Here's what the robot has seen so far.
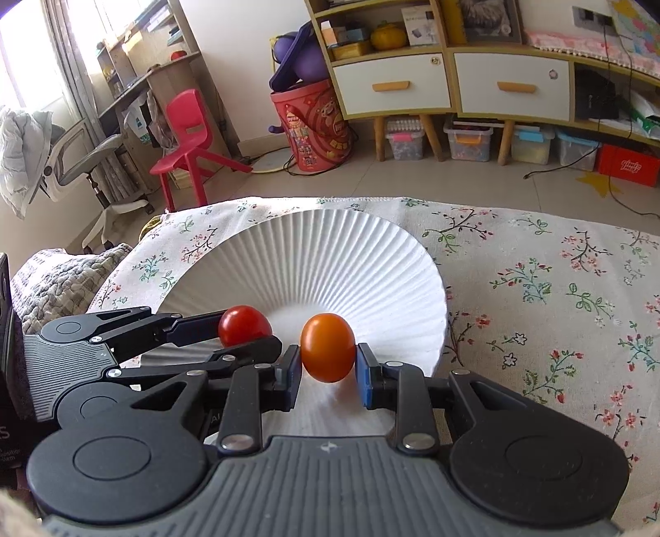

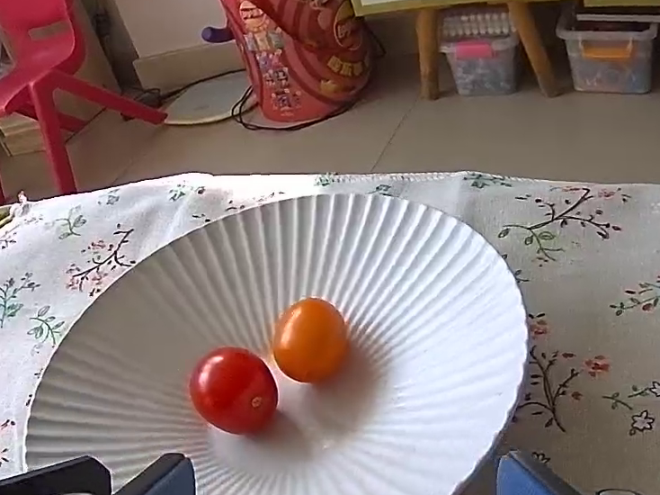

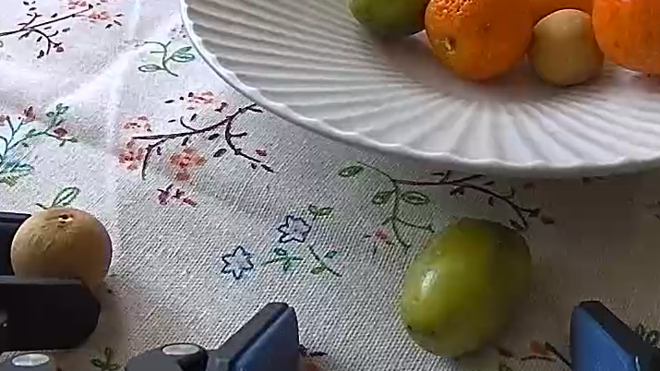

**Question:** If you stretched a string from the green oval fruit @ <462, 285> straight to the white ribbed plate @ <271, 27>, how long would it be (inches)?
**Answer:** 4.3

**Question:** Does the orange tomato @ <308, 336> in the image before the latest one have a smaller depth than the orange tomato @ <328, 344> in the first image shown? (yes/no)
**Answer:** No.

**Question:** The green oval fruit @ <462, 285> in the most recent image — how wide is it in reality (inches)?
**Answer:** 1.4

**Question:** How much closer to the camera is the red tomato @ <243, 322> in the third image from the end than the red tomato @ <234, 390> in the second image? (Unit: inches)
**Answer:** 3.0

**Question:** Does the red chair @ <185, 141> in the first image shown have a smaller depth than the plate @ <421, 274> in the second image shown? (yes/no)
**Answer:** No.

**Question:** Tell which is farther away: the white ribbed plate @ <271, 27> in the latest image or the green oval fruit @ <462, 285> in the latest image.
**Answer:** white ribbed plate

